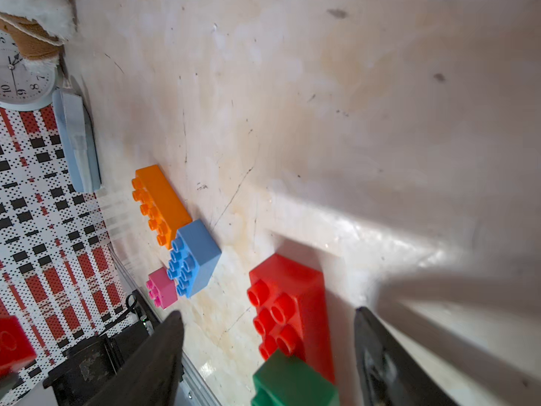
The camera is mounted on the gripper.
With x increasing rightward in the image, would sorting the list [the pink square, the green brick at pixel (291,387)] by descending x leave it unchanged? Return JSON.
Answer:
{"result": "no"}
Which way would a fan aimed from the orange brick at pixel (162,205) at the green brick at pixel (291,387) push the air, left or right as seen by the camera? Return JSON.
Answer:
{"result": "right"}
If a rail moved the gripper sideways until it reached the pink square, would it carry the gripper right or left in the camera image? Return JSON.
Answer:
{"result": "left"}
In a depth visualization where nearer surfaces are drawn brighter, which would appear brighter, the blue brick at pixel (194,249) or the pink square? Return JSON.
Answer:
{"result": "the blue brick"}
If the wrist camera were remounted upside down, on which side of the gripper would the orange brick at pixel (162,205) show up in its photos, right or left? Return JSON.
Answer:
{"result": "right"}
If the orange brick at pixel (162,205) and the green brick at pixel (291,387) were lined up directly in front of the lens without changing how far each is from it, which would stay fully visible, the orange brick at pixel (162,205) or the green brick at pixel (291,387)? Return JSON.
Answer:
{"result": "the green brick"}
